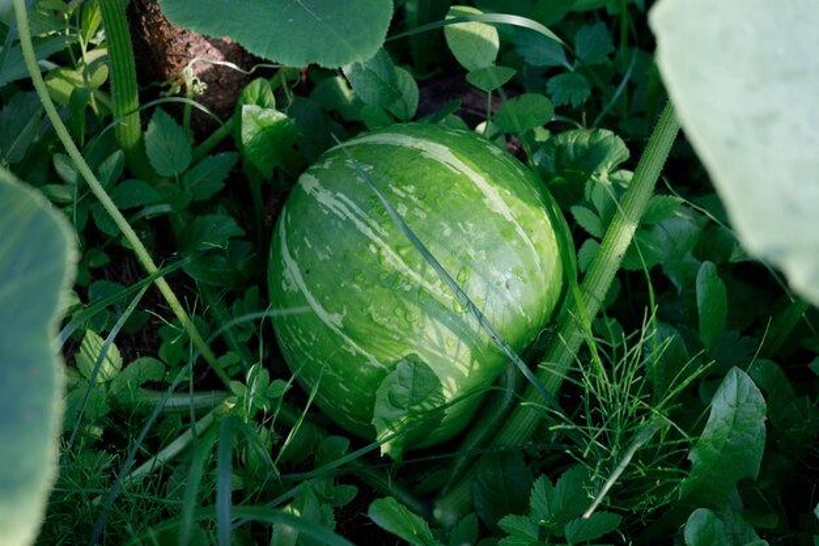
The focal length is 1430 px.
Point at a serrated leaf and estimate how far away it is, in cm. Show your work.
Location: (728, 441)
Edge pixels: (707, 500), (750, 379)
Size in the image = √((750 − 707)² + (500 − 379)²) = 128 px
Physical size ≈ 8.0 cm
Distance from the camera = focal length × physical size ÷ size in the image = 1430 × 8.0 ÷ 128 = 89.4 cm
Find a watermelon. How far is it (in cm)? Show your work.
Location: (397, 291)
Edge pixels: (342, 424), (478, 136)
Size in the image = √((478 − 342)² + (424 − 136)²) = 318 px
Physical size ≈ 20.2 cm
Distance from the camera = focal length × physical size ÷ size in the image = 1430 × 20.2 ÷ 318 = 90.8 cm
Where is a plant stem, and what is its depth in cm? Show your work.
Location: (576, 312)
Edge pixels: (450, 524), (678, 123)
Size in the image = √((678 − 450)² + (524 − 123)²) = 461 px
Physical size ≈ 29.8 cm
Distance from the camera = focal length × physical size ÷ size in the image = 1430 × 29.8 ÷ 461 = 92.4 cm
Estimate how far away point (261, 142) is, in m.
1.00
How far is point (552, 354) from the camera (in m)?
0.94
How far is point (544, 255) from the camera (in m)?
0.92
